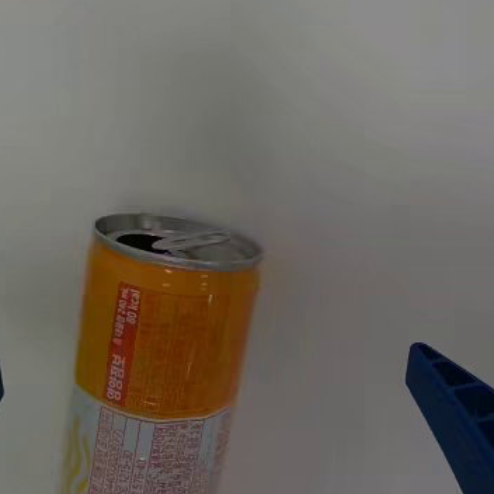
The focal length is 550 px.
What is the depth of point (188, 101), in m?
0.188
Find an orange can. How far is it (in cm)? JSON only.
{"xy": [164, 334], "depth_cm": 14.5}
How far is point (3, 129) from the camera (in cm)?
21.5
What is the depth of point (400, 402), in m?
0.176
